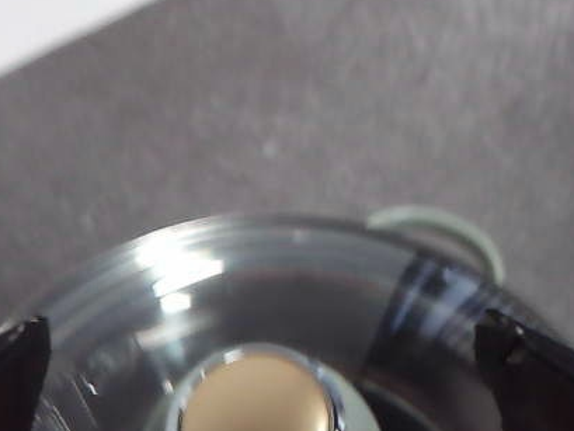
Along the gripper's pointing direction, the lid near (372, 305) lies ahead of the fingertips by 0.131 m.
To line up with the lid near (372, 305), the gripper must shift right.
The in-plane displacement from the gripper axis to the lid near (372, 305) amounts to 0.047 m right and 0.067 m down.
